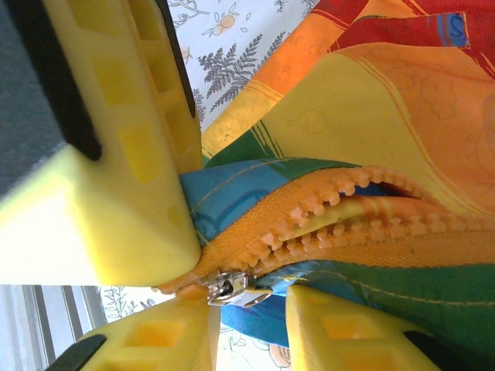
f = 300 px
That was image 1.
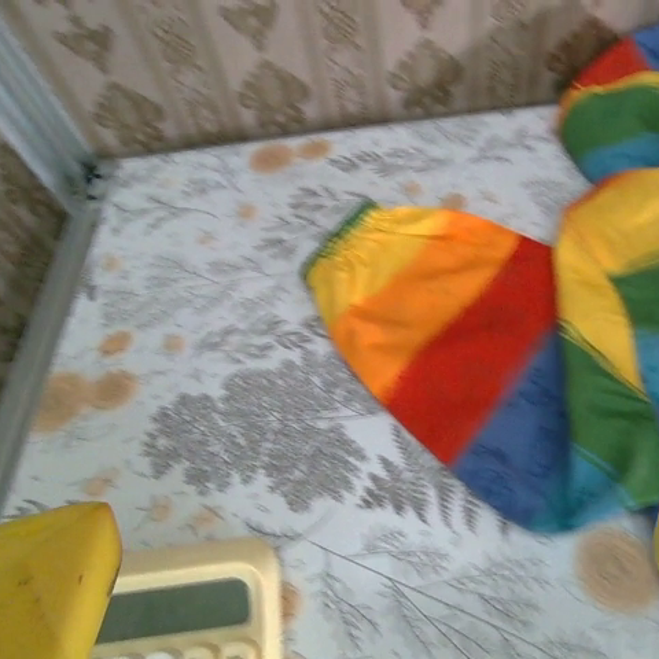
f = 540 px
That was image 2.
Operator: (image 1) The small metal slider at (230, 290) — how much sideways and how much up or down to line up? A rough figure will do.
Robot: Go 1 centimeter to the left and 2 centimeters up.
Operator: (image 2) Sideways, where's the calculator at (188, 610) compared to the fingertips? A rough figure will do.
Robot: It's 10 centimeters to the left.
